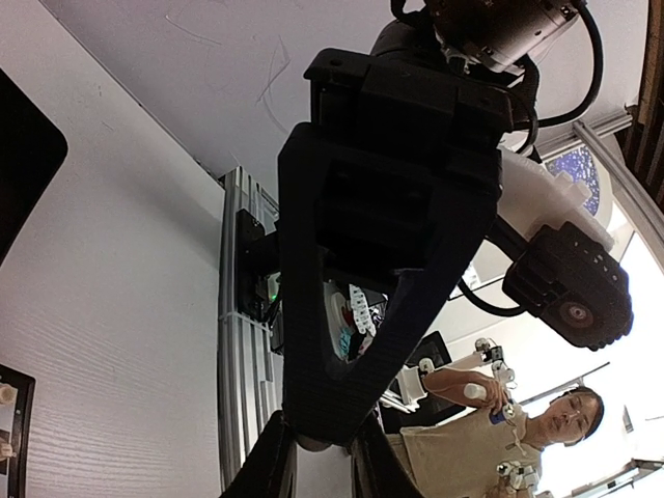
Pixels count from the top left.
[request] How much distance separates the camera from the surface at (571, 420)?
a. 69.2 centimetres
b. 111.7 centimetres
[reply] a
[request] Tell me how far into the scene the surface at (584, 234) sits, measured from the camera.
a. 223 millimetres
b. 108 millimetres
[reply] b
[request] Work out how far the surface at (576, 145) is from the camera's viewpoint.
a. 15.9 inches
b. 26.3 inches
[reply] b
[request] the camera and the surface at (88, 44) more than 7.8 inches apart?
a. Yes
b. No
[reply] a
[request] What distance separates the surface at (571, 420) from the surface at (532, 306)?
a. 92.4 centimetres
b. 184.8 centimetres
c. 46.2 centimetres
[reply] a
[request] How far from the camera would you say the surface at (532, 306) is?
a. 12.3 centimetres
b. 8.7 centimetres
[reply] a
